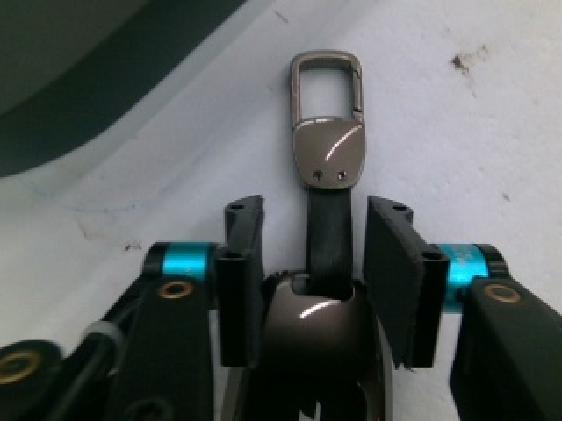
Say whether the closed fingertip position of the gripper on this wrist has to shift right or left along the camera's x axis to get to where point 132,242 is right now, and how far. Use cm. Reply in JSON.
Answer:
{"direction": "left", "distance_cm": 5.2}

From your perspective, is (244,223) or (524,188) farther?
(524,188)

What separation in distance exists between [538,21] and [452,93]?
0.04 meters

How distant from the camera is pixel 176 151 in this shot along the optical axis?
11.5 cm

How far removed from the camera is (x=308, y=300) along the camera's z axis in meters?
0.09

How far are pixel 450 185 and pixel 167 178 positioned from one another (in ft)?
0.28

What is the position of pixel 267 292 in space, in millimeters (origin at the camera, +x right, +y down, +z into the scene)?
(-3, 18, 86)

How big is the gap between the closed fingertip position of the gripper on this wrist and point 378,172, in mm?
28

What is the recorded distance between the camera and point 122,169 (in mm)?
114

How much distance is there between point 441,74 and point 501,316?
0.08 meters

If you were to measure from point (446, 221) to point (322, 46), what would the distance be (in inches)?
2.60

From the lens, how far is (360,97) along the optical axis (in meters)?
0.11

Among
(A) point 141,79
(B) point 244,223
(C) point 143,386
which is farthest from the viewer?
(A) point 141,79

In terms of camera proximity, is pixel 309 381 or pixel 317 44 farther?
pixel 317 44

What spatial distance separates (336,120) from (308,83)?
1.8 centimetres

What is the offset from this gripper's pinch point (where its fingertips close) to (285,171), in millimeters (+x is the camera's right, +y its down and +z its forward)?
(-7, -19, 1)

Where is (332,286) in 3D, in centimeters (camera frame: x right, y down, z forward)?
(1.2, 1.7, 8.7)

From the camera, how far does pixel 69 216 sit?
0.11m

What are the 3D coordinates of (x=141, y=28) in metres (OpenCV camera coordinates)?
(-0.035, -0.045, 0.094)

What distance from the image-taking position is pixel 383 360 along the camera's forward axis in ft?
0.28

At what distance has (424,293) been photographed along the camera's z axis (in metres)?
0.07

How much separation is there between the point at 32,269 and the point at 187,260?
6.4 centimetres

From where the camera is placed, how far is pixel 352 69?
4.52 inches

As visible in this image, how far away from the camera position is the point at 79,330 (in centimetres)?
10.9

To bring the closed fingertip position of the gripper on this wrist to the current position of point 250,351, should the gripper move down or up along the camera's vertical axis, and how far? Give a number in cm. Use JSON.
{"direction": "down", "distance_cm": 1.9}

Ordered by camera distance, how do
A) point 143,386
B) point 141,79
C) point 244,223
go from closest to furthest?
point 143,386
point 244,223
point 141,79

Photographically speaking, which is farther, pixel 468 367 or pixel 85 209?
pixel 85 209
